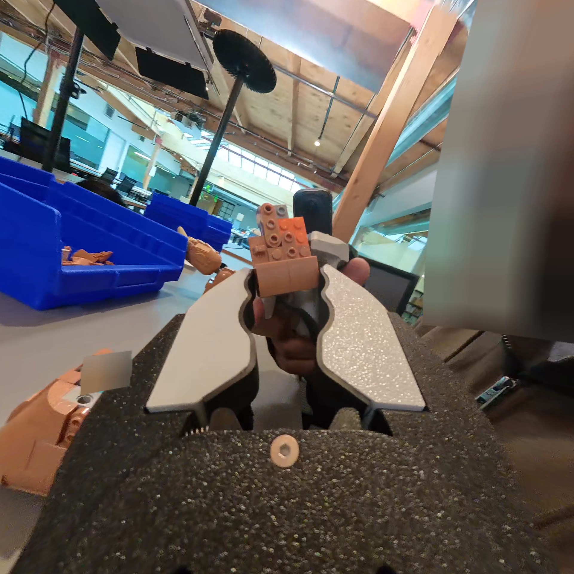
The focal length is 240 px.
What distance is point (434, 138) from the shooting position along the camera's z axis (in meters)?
3.576

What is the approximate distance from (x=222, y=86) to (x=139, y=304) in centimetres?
601.6

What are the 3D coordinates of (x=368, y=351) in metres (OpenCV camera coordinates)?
(0.026, 0.021, 0.077)

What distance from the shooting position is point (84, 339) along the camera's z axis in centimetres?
22.5

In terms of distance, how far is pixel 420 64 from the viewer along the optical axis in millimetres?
1644

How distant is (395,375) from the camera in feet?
0.229

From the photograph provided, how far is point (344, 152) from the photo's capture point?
4.724 m

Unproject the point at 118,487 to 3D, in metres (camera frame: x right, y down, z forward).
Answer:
(-0.031, 0.037, 0.045)

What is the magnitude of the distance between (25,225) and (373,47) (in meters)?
2.560

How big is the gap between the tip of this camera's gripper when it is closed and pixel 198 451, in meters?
0.105

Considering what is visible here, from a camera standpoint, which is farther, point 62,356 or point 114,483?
point 62,356

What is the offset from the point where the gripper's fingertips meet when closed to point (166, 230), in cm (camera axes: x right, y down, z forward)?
(-20.5, -8.8, 26.8)

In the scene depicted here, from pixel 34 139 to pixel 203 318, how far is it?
11.640 ft

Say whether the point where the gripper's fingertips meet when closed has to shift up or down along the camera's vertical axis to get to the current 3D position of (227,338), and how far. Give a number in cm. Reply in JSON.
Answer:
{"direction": "down", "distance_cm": 2.7}

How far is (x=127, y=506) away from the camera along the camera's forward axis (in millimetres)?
42

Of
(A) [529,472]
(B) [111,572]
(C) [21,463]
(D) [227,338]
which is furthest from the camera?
(A) [529,472]

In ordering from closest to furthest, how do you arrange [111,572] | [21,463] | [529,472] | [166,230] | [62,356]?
1. [111,572]
2. [21,463]
3. [529,472]
4. [62,356]
5. [166,230]

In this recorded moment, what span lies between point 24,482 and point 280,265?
14.8 centimetres

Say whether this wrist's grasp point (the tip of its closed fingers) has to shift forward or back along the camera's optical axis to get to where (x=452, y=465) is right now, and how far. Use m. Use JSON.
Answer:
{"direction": "back", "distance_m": 0.093}

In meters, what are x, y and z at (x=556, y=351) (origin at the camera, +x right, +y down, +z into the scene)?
(0.191, 0.046, 0.170)

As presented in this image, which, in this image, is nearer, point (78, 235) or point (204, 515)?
point (204, 515)

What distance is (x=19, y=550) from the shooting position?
97 millimetres

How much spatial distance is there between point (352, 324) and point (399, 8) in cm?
267.7

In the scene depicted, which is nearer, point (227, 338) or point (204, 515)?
point (204, 515)

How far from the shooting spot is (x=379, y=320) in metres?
0.089

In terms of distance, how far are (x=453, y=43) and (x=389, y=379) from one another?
3363 millimetres

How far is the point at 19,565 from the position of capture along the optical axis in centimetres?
4.0
